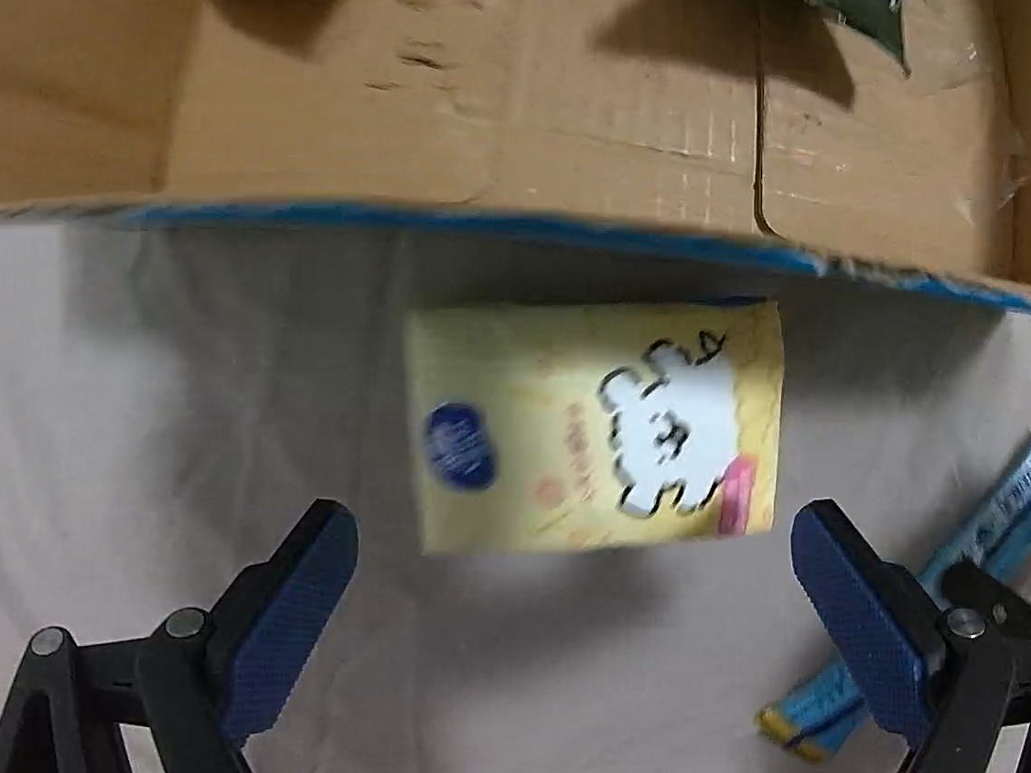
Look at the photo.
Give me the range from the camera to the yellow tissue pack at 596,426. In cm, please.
Somewhere near 12.0 cm.
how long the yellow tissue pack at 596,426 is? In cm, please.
Roughly 8.4 cm.
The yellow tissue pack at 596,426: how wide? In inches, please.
I'd estimate 2.2 in.
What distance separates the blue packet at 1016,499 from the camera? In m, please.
0.162 m from the camera.
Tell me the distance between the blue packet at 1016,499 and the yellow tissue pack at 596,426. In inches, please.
That's roughly 7.1 in.
